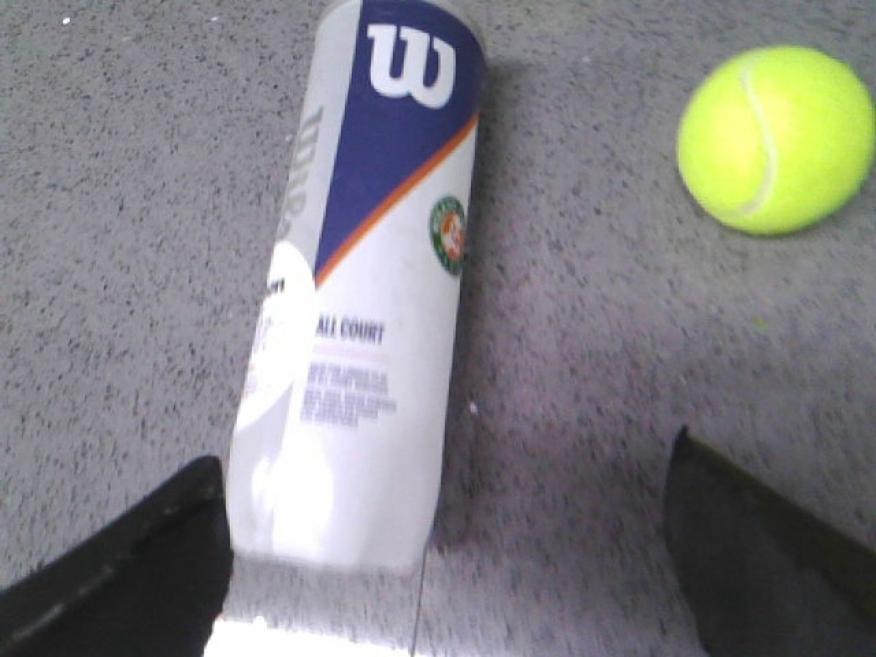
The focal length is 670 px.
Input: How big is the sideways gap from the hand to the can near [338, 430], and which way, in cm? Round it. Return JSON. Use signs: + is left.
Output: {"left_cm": 3}
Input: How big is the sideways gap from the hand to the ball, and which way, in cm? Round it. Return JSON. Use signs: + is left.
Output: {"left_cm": -11}
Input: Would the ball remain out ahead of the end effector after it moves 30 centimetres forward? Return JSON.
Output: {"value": false}
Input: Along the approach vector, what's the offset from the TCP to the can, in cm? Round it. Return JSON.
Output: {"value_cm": 8}
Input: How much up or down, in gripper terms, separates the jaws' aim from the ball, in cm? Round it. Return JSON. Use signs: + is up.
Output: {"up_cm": 5}
